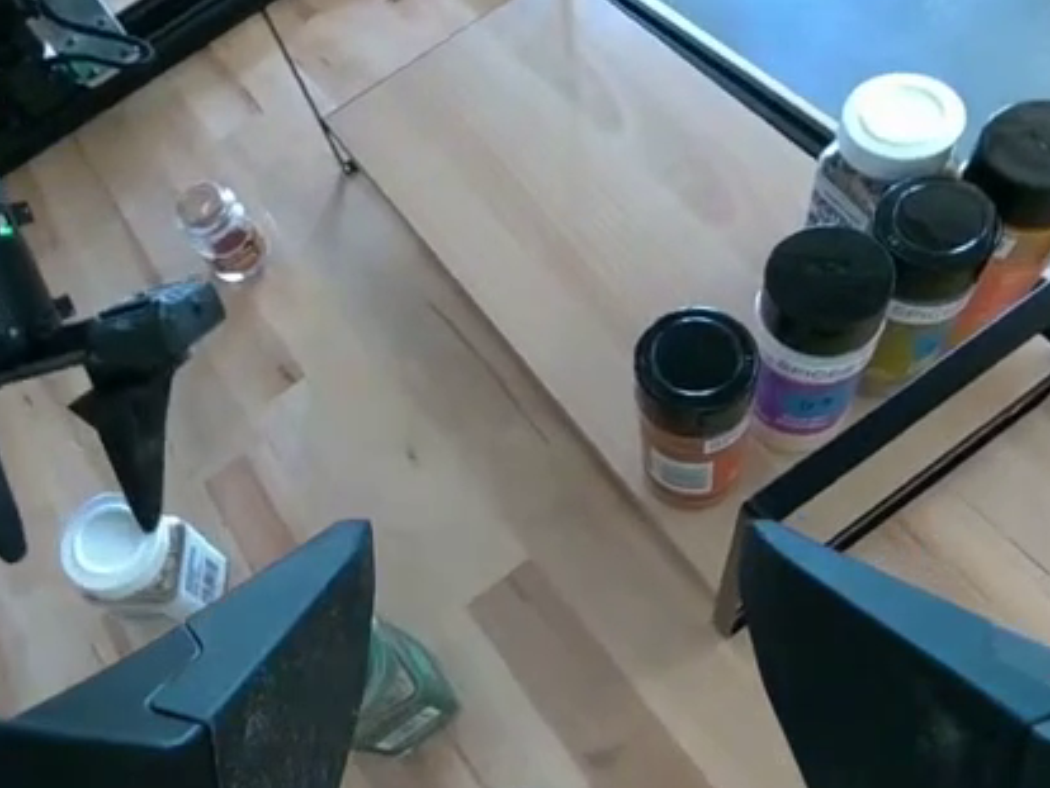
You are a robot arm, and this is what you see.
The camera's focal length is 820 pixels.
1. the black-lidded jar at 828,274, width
1.6 inches
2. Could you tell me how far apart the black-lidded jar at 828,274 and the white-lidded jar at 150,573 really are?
12.3 inches
